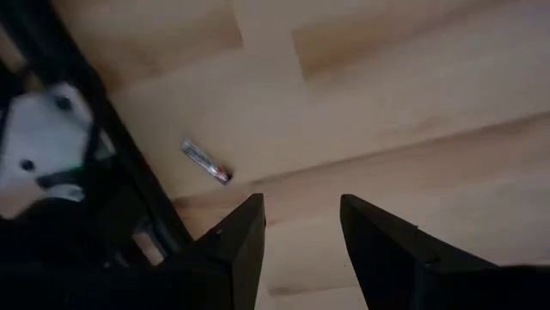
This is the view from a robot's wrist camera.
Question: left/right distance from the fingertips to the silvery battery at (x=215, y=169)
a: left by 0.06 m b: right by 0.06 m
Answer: a: left by 0.06 m

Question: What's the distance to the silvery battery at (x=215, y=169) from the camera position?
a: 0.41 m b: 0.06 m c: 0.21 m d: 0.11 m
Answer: c: 0.21 m

